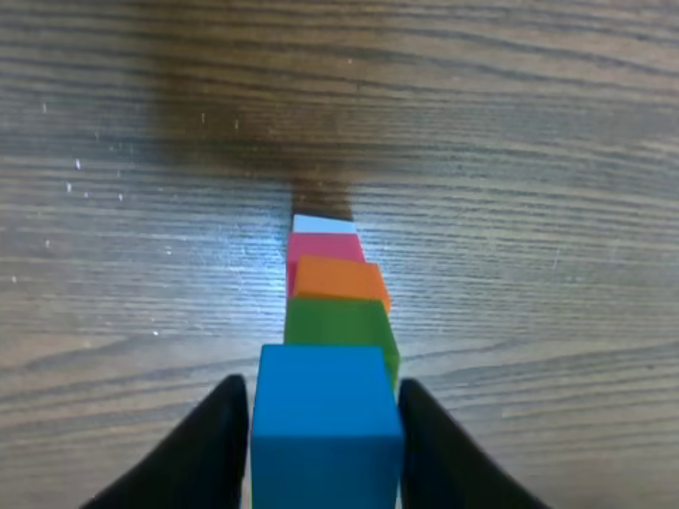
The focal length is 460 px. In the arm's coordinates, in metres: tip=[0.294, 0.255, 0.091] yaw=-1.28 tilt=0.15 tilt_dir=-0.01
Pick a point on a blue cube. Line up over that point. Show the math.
Blue cube: pixel (324, 441)
Going straight down, the gripper lands at: (320, 401)
Offset right in the image ≈ 0.000 m
Offset up in the image ≈ 0.009 m, after correcting for the viewing angle (in raw pixels, the point is below the landing spot)
Image right, in the arm's axes = (cos(yaw), sin(yaw)) = (cos(-1.28), sin(-1.28)) = (0.287, -0.958)
Image up, in the arm's axes = (-sin(yaw), cos(yaw)) = (0.958, 0.287)
Move = offset right * image right + offset up * image up = 0.000 * (0.287, -0.958) + 0.009 * (0.958, 0.287) = (0.009, 0.003) m
Target = tip + move = (0.294, 0.255) + (0.009, 0.003) = (0.303, 0.258) m
Distance to move = sqrt(0.009^2 + 0.003^2) = 0.009 m
Lined up before the move (within 0.02 m)? 0.009 < 0.02, so yes
